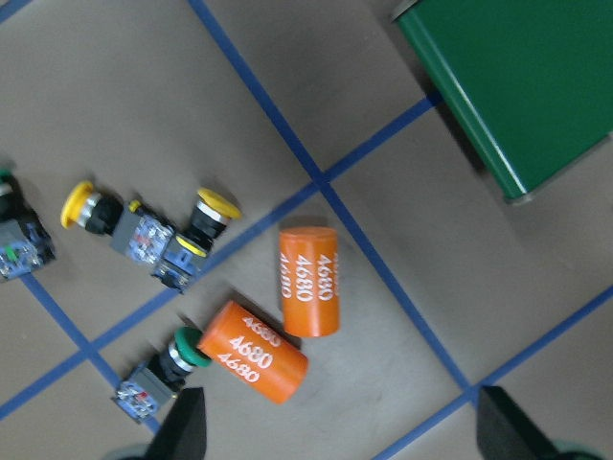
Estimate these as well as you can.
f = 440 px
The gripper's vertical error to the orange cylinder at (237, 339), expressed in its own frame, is 42mm down.
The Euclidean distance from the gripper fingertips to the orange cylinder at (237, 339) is 187mm.
